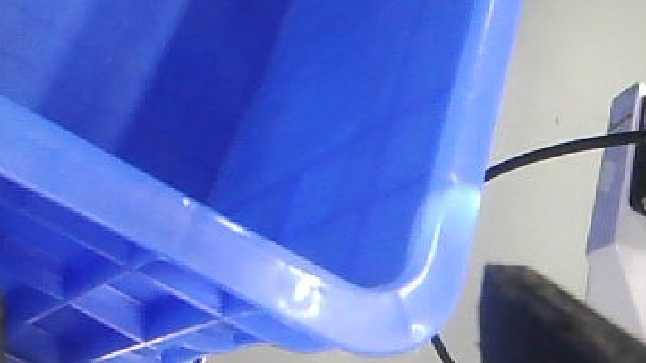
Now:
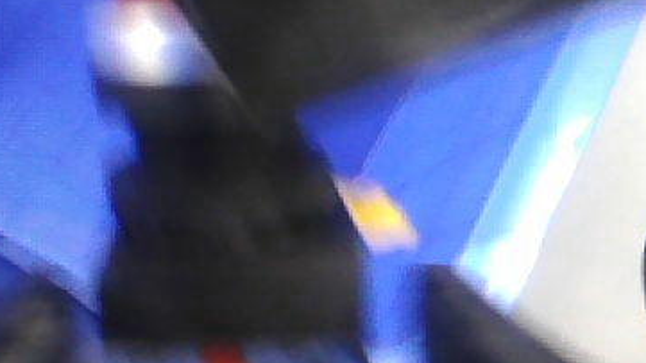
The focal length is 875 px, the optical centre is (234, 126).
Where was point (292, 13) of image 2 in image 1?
moved
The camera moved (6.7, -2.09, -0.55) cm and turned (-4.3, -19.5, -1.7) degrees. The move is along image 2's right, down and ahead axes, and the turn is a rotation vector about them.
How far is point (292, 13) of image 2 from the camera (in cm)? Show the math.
In image 1: it moved, so can't triangulate
Estimated depth ~ 8.6 cm
